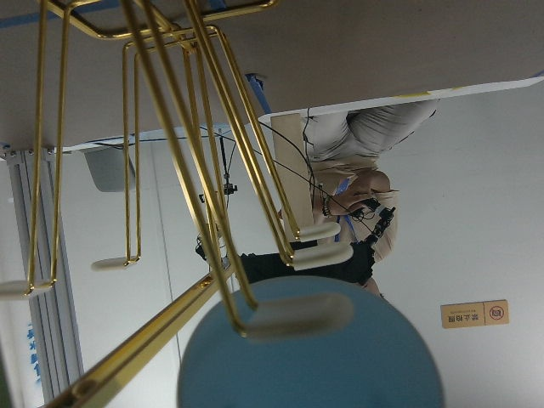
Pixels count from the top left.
- d_depth(the spot at 475,356, the spot at 172,63): 2.09 m
- d_depth(the spot at 194,300, the spot at 273,325): 0.09 m
- camera depth of the spot at 480,276: 2.42 m
- measured depth of the spot at 464,227: 2.42 m
- the spot at 519,295 depth (from camera): 2.40 m
- the spot at 464,227 / the spot at 519,295 distance: 0.53 m
